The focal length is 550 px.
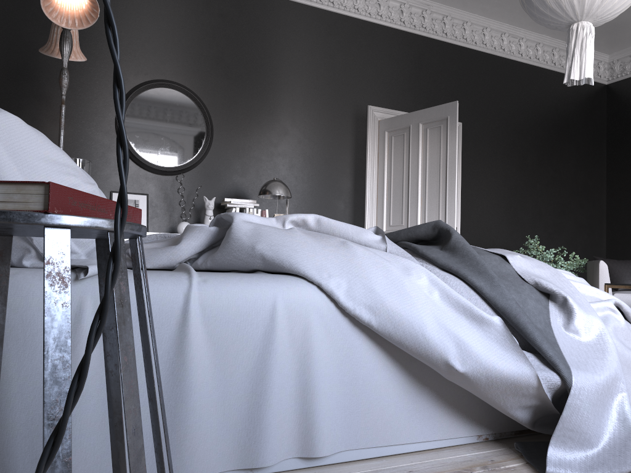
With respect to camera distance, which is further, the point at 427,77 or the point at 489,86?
the point at 489,86

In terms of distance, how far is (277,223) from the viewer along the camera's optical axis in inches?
82.6

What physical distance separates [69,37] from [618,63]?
24.9 feet

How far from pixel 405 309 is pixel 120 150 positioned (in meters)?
1.47

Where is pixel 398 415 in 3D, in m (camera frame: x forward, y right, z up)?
(1.79, 0.27, -0.55)

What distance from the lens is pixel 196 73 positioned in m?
5.44

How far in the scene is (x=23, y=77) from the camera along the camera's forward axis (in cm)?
476

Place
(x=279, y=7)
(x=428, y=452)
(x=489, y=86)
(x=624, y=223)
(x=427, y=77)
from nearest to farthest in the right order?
(x=428, y=452)
(x=279, y=7)
(x=427, y=77)
(x=489, y=86)
(x=624, y=223)

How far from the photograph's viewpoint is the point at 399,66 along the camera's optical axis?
6.54 metres

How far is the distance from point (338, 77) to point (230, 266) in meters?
4.79

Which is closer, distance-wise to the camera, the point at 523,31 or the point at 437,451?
the point at 437,451

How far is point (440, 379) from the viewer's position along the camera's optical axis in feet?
6.13

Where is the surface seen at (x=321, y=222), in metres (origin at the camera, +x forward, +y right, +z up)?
(2.09, 0.02, 0.09)

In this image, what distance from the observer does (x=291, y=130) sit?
19.3 feet

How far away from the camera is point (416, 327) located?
1.68 meters

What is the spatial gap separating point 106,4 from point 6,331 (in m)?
1.23

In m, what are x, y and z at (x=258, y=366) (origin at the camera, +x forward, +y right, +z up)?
(1.57, -0.16, -0.34)

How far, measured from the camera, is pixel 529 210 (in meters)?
7.44

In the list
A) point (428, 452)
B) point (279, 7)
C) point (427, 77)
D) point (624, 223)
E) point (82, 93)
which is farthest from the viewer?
point (624, 223)

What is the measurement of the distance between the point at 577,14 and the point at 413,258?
8.14 feet

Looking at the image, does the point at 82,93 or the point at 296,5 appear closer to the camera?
the point at 82,93

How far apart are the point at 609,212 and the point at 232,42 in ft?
19.6

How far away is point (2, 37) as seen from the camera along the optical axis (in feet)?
15.4
